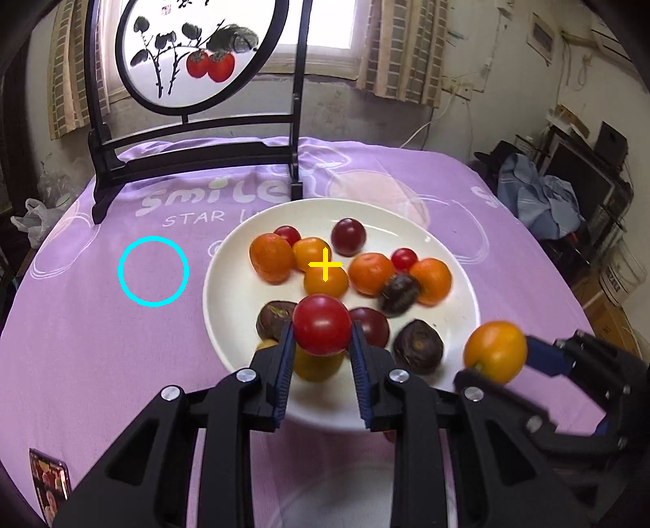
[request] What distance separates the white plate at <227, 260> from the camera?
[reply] 22.3 cm
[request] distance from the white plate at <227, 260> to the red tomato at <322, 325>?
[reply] 14.9 cm
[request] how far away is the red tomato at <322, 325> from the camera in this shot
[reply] 10.7 cm
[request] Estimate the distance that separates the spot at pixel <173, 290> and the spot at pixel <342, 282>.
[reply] 16.7 cm
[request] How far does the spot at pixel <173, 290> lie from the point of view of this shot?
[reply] 21.9 cm
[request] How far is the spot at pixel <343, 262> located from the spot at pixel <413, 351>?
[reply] 12.4 cm
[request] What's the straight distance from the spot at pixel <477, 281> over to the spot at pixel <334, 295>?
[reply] 19.6 cm
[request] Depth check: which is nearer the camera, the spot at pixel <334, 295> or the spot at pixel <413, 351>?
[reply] the spot at pixel <413, 351>
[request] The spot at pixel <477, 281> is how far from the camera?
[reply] 26.9 cm
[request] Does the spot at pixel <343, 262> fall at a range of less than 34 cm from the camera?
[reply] yes
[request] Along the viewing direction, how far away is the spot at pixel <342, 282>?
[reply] 21.1 cm
